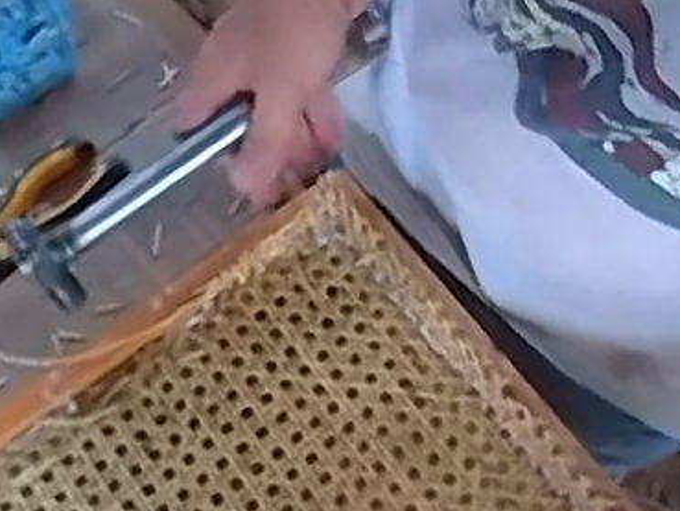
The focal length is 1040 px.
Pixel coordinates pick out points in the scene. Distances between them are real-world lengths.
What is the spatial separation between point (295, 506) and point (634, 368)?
0.214 metres

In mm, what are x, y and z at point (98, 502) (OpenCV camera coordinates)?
(-131, 135, 570)

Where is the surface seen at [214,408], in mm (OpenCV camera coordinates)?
(-70, 86, 586)

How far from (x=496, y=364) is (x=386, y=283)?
83 millimetres

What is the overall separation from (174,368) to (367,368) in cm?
11.1

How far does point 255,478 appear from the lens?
569mm

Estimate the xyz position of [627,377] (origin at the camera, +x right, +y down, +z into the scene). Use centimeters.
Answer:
(17.7, 7.5, 63.2)

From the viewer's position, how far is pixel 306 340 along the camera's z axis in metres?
0.599

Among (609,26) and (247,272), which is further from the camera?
(247,272)

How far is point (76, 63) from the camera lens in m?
0.774

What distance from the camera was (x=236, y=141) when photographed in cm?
57.4

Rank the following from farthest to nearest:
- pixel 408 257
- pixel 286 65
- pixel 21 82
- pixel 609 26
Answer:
pixel 21 82, pixel 408 257, pixel 286 65, pixel 609 26

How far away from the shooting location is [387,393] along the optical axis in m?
0.583

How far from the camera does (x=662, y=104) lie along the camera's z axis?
12.63 inches

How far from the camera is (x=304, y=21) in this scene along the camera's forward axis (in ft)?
1.751

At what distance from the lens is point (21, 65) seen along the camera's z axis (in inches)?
29.95

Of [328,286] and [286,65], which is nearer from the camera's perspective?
[286,65]

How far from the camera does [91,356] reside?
592mm

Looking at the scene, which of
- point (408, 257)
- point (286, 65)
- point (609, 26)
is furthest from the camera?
point (408, 257)

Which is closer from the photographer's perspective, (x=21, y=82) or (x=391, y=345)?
(x=391, y=345)

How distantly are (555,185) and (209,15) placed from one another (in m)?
1.360

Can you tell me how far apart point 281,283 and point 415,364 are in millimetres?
94

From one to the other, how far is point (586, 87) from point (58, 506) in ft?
1.240
